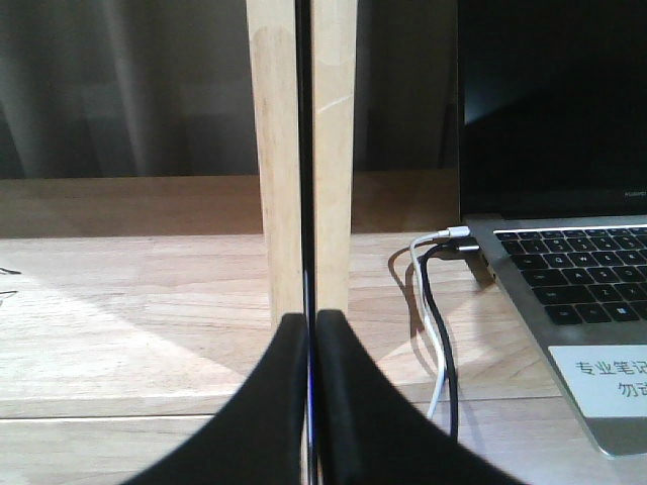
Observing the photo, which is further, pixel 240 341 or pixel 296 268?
pixel 240 341

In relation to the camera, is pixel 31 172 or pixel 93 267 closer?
pixel 93 267

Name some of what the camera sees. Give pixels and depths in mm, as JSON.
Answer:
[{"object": "pale shelf plank", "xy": [132, 304], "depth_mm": 363}, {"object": "laptop", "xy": [566, 274], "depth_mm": 365}, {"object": "vertical wooden post", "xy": [274, 152], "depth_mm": 219}]

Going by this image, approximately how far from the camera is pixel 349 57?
0.667 ft

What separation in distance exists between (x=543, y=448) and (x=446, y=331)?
0.342ft

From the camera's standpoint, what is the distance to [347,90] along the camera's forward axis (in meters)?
0.211

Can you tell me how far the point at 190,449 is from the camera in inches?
2.58

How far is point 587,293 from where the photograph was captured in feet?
1.135

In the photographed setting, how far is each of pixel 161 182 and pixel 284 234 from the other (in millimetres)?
343

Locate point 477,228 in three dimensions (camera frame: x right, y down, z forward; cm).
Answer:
(14.0, 0.5, 42.1)

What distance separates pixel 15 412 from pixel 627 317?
1.253ft

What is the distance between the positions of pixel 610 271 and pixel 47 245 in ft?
1.489

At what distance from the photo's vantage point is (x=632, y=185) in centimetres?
44.4

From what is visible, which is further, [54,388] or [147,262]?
[147,262]

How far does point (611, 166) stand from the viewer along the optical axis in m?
0.441

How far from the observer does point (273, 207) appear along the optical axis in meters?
0.233

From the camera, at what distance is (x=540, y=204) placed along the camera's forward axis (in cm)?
44.1

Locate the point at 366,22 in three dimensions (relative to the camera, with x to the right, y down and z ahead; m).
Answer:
(0.063, -0.227, 0.568)
